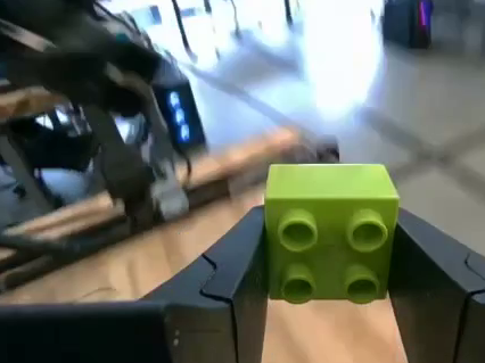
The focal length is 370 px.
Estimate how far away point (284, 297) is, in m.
0.10
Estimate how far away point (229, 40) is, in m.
4.67
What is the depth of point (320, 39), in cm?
434.4
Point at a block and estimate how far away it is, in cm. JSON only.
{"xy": [333, 201], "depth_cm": 8.9}
